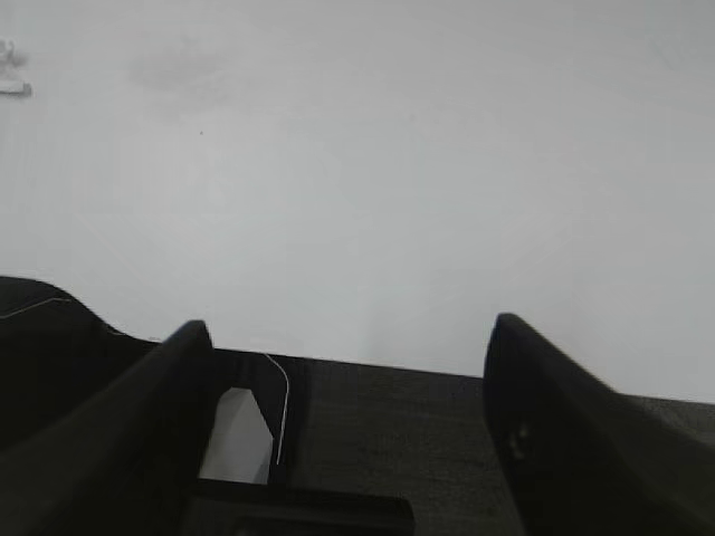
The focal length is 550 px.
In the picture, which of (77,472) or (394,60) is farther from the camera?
(394,60)

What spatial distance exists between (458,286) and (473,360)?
0.038 metres

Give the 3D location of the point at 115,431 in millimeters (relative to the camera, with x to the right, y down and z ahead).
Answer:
(-34, 26, 77)

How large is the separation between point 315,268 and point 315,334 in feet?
0.108

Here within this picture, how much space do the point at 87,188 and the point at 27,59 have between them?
6.9 cm

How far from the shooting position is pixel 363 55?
27.8 cm

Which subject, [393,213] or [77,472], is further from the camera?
[393,213]

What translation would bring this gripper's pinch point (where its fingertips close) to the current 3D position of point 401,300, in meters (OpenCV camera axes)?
(0.022, 0.002, 0.155)

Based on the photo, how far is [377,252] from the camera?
0.276 meters

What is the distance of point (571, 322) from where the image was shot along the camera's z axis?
27.9cm

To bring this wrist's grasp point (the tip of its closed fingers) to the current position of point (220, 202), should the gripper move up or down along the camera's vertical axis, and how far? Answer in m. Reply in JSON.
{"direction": "up", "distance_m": 0.048}

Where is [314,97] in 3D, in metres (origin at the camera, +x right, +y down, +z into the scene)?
(-0.023, -0.076, 0.277)

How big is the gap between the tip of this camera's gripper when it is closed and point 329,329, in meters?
0.155

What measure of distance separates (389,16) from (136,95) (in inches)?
5.21

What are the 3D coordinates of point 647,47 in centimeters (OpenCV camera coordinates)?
(14.8, -10.3, 28.4)

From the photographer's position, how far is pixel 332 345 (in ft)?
0.898

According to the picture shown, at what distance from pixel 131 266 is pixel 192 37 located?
118 millimetres

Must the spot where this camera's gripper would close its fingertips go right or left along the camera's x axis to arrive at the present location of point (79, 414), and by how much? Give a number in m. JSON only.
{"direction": "left", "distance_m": 0.040}

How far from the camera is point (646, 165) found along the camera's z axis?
28.3 centimetres

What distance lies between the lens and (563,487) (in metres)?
0.085

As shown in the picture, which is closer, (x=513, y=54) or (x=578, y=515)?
(x=578, y=515)

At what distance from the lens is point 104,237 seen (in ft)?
0.892

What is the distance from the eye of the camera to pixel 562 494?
0.085 metres

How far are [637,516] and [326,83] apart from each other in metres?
0.247

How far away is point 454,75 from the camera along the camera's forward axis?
280mm
